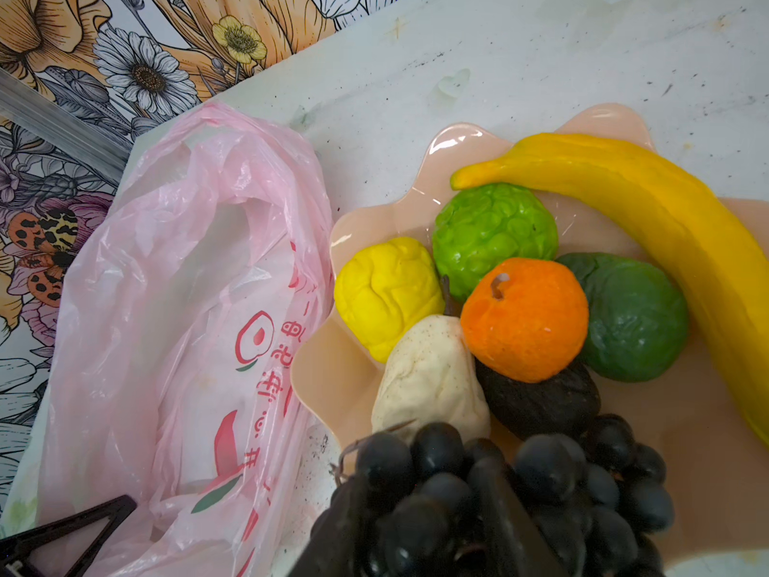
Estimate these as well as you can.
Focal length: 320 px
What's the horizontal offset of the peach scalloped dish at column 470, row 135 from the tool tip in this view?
right: 3.4 centimeters
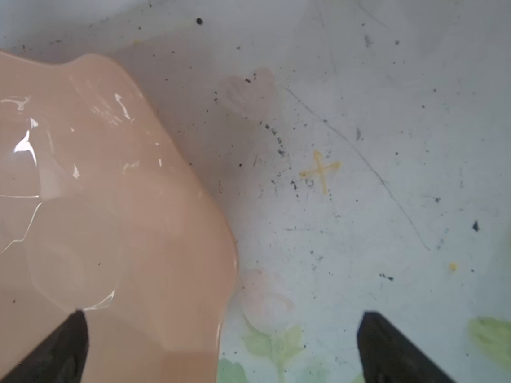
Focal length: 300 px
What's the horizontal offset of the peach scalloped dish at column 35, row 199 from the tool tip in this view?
left: 13.4 centimeters
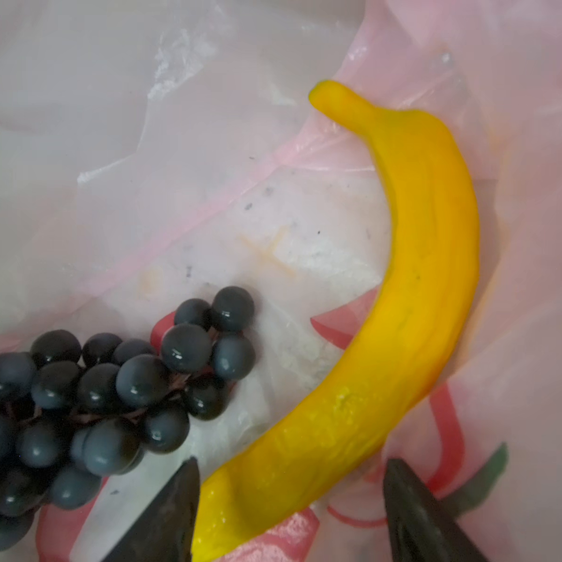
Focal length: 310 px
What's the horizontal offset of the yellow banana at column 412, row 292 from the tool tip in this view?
right: 3.9 centimeters
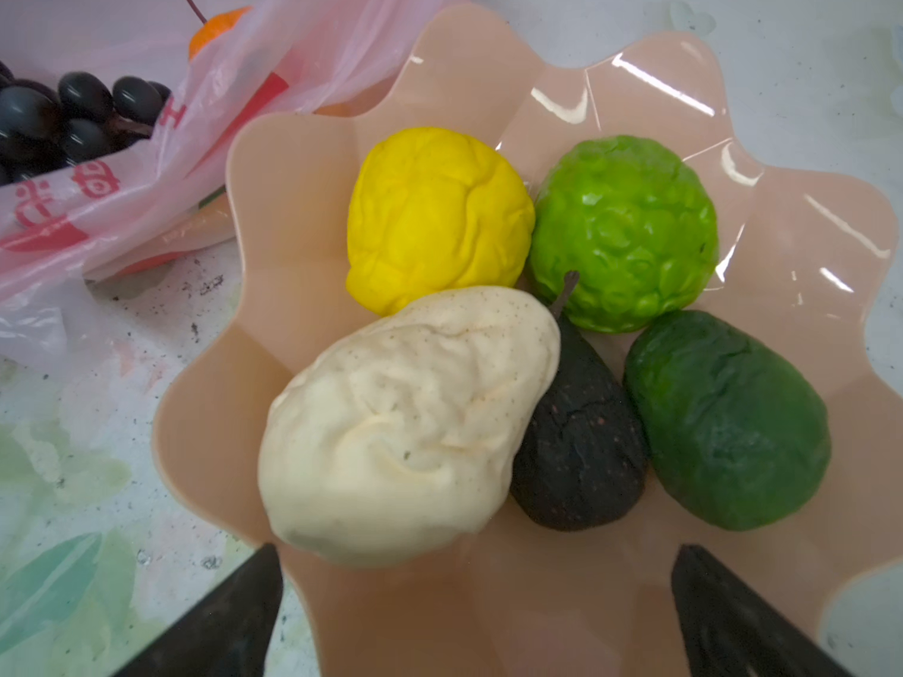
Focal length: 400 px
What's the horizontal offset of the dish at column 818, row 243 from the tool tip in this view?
right: 13.9 centimeters
